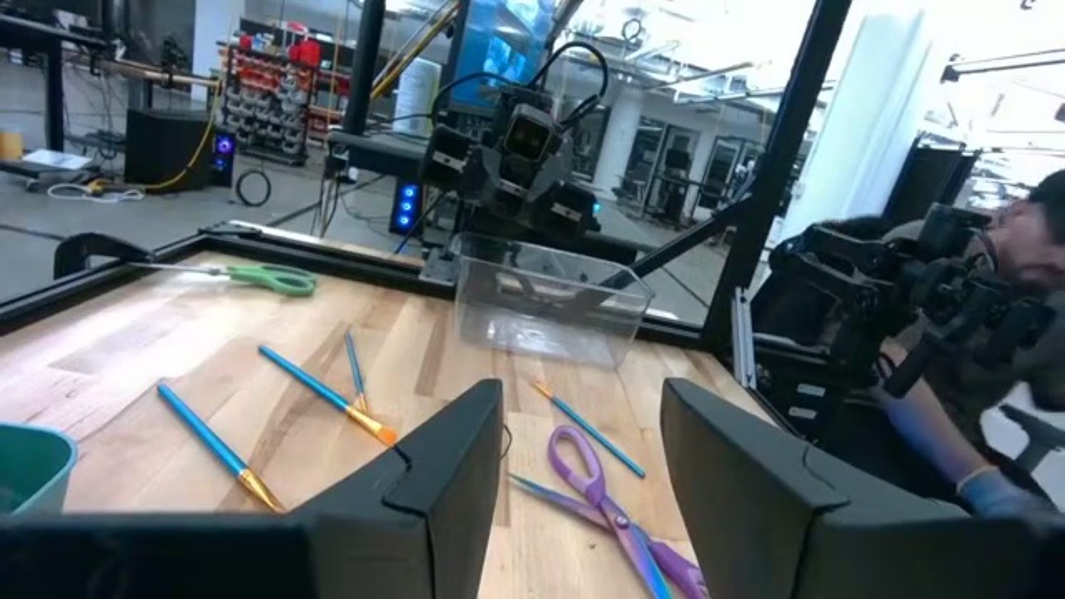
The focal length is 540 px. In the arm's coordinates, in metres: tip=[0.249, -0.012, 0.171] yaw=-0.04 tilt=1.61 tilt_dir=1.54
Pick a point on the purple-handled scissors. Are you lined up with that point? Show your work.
Purple-handled scissors: at (653, 556)
Spot straight below the gripper: below the picture
Gap right in the picture: about 0.114 m
Gap up in the picture: about 0.192 m
Picture right, in the arm's axes = (cos(yaw), sin(yaw)) = (cos(-0.04), sin(-0.04)) = (0.999, -0.040)
Picture up, in the arm's axes = (-sin(yaw), cos(yaw)) = (0.040, 0.999)
Move = gap right * picture right + gap up * picture up = 0.114 * (0.999, -0.040) + 0.192 * (0.040, 0.999) = (0.122, 0.187) m
New position = tip + move = (0.249, -0.012) + (0.122, 0.187) = (0.371, 0.175) m
Distance to move = sqrt(0.122^2 + 0.187^2) = 0.223 m
Lined up (within 0.02 m)? 0.223 >= 0.02, so no
